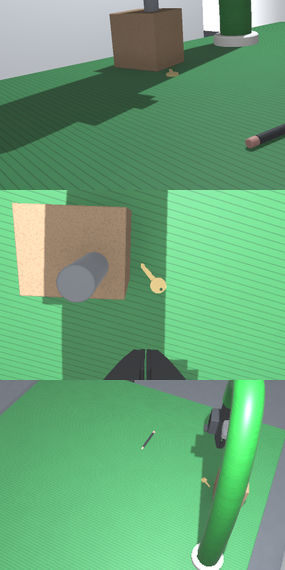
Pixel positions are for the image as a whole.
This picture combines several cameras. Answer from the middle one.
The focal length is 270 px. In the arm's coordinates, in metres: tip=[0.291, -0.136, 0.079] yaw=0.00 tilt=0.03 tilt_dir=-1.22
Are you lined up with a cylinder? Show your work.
Cylinder: at (81, 277)
Where the gripper would land: (145, 284)
Offset right in the image ≈ -0.038 m
Offset up in the image ≈ 0.043 m
Image right, in the arm's axes = (cos(yaw), sin(yaw)) = (cos(0.00), sin(0.00)) = (1.000, 0.000)
Image up, in the arm's axes = (-sin(yaw), cos(yaw)) = (0.000, 1.000)
Move = offset right × image right + offset up × image up = -0.038 × (1.000, 0.000) + 0.043 × (0.000, 1.000) = (-0.038, 0.043) m
New position = tip + move = (0.291, -0.136) + (-0.038, 0.043) = (0.253, -0.093) m
Length of the move = √((-0.038)² + 0.043²) = 0.057 m
Lined up (within 0.02 m)? 0.057 ≥ 0.02, so no
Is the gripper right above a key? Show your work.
Key: at (155, 281)
Where the gripper would land: (145, 284)
Offset right in the image ≈ 0.013 m
Offset up in the image ≈ 0.005 m
Image right, in the arm's axes = (cos(yaw), sin(yaw)) = (cos(0.00), sin(0.00)) = (1.000, 0.000)
Image up, in the arm's axes = (-sin(yaw), cos(yaw)) = (0.000, 1.000)
Move = offset right × image right + offset up × image up = 0.013 × (1.000, 0.000) + 0.005 × (0.000, 1.000) = (0.013, 0.005) m
New position = tip + move = (0.291, -0.136) + (0.013, 0.005) = (0.304, -0.131) m
Length of the move = √(0.013² + 0.005²) = 0.014 m
Lined up (within 0.02 m)? 0.014 < 0.02, so yes
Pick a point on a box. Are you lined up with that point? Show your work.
Box: at (68, 241)
Where the gripper would land: (145, 284)
Offset right in the image ≈ -0.064 m
Offset up in the image ≈ 0.059 m
Image right, in the arm's axes = (cos(yaw), sin(yaw)) = (cos(0.00), sin(0.00)) = (1.000, 0.000)
Image up, in the arm's axes = (-sin(yaw), cos(yaw)) = (0.000, 1.000)
Move = offset right × image right + offset up × image up = -0.064 × (1.000, 0.000) + 0.059 × (0.000, 1.000) = (-0.064, 0.059) m
New position = tip + move = (0.291, -0.136) + (-0.064, 0.059) = (0.227, -0.077) m
Length of the move = √((-0.064)² + 0.059²) = 0.087 m
Lined up (within 0.02 m)? 0.087 ≥ 0.02, so no
